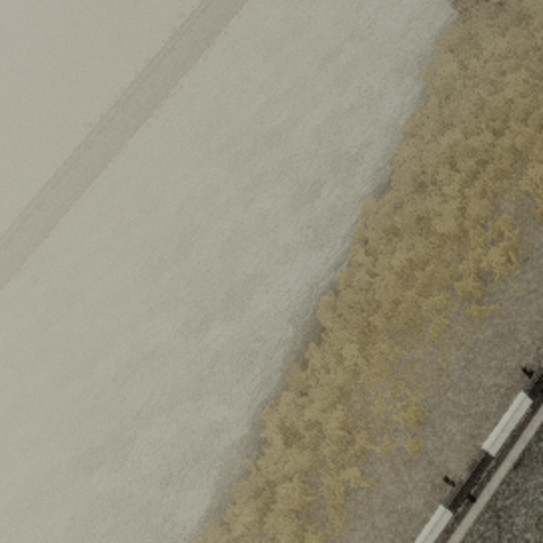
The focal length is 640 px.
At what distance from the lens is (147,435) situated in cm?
1820

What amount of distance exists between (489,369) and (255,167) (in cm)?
1362

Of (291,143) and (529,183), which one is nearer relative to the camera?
(529,183)

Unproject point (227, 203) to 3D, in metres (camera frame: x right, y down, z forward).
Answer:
(-1.55, -2.49, 22.79)

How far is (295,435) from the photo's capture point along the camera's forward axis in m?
13.8

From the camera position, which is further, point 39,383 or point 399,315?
point 39,383

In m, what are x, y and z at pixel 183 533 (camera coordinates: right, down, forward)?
(-1.93, 5.76, 14.75)

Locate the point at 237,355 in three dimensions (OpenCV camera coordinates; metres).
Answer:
(-0.88, 2.17, 17.21)

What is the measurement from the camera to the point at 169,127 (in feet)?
105

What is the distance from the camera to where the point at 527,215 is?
1240 centimetres

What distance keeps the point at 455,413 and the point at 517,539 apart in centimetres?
241

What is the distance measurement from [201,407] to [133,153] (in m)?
20.1

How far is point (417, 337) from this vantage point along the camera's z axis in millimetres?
12685

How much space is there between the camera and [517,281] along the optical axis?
11.7m

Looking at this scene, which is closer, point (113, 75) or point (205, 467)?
point (205, 467)

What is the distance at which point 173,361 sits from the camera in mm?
19430

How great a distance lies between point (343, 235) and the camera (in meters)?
16.7

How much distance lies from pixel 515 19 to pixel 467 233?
715cm

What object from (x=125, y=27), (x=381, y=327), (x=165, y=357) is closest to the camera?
(x=381, y=327)

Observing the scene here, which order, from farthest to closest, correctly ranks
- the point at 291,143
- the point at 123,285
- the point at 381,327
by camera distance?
1. the point at 123,285
2. the point at 291,143
3. the point at 381,327

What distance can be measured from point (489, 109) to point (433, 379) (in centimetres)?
692

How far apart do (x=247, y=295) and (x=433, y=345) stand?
7.36 metres
